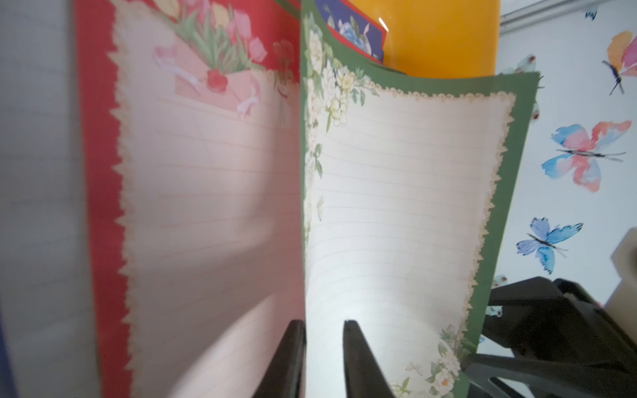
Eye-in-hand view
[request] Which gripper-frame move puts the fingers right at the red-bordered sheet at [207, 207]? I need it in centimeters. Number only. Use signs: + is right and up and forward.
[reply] -4.3, 4.9, 1.1
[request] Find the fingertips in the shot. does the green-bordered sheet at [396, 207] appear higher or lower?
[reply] higher
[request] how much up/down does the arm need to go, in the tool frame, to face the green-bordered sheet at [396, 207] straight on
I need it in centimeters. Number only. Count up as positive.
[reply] 2.4
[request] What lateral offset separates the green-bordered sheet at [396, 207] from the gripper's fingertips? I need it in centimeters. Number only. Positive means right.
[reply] 4.6
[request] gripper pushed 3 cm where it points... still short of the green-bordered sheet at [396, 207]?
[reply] yes
